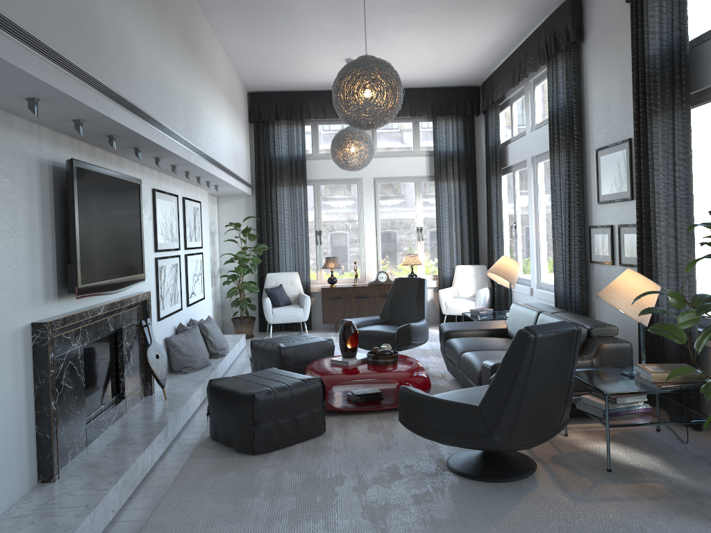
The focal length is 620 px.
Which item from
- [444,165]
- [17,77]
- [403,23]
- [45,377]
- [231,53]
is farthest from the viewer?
[444,165]

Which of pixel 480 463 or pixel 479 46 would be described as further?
pixel 479 46

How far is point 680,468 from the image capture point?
3187 millimetres

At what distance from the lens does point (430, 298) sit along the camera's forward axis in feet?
28.4

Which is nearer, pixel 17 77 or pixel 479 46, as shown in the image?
pixel 17 77

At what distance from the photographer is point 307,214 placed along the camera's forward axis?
27.7 feet

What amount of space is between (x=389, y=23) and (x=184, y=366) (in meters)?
3.70

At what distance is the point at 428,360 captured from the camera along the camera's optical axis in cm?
613

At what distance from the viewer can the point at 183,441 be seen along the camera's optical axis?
3931mm

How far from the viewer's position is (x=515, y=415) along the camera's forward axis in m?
2.90

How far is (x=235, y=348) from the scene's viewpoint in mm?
6543

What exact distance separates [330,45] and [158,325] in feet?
11.2

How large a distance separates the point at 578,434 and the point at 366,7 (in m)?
3.91

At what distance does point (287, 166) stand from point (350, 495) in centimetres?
592

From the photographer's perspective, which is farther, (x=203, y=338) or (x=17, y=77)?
(x=203, y=338)

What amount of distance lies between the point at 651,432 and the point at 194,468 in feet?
8.96

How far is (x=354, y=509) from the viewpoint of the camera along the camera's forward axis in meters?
2.85

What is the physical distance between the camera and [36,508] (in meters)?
2.64

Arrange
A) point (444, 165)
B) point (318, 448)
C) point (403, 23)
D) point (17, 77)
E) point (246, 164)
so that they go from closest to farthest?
point (17, 77), point (318, 448), point (403, 23), point (246, 164), point (444, 165)

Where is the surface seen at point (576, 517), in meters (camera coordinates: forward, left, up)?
(2.68, -0.96, -1.20)

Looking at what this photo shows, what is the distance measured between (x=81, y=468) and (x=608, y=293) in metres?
2.99

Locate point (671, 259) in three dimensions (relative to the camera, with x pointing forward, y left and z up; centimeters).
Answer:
(389, -200, -11)

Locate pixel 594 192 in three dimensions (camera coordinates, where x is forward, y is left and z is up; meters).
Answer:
(5.31, -2.06, 0.42)
